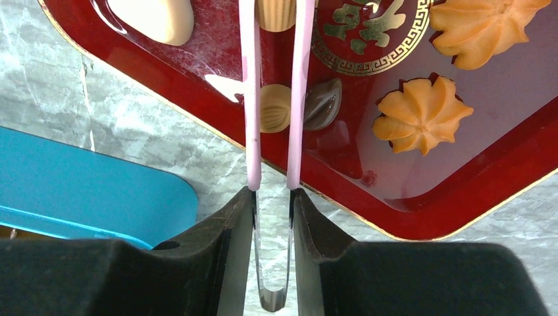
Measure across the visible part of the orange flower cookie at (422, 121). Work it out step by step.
Physical size: about 3.2 cm
Edge pixels: (403, 91), (437, 143)
Size in the image = sqrt((437 - 403)^2 + (143 - 91)^2) = 62 px
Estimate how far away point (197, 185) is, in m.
0.190
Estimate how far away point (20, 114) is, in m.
0.169
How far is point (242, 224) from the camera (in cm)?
10.8
